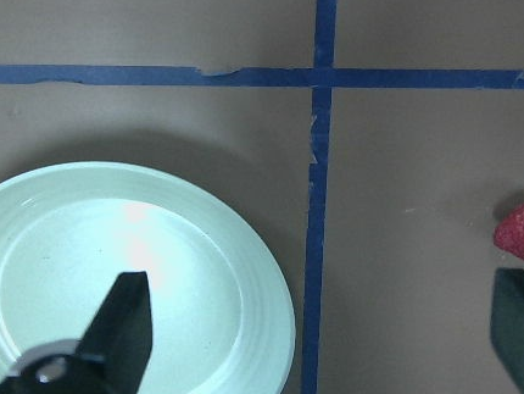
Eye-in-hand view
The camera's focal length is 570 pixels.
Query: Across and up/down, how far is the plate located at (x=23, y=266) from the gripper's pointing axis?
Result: left by 15.3 cm and down by 5.5 cm
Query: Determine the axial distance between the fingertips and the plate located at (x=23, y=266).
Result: 13.8 cm
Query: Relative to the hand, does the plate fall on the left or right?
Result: left
